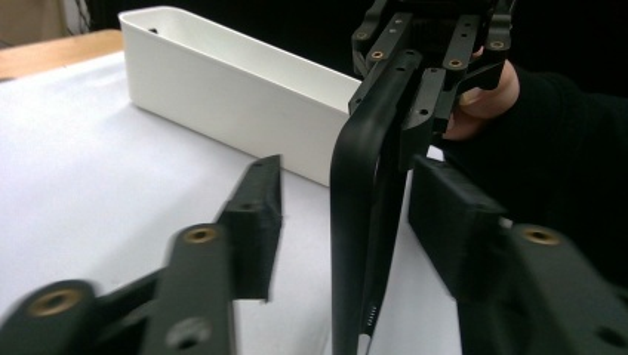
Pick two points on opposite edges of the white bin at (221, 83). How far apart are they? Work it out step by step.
True size ≈ 12.5 cm
Opposite edges: (209, 136), (249, 37)
Size in pixels = √((249 - 209)² + (136 - 37)²) = 107 px
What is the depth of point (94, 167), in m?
0.278
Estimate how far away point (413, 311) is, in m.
0.265
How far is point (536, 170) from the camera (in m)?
0.252
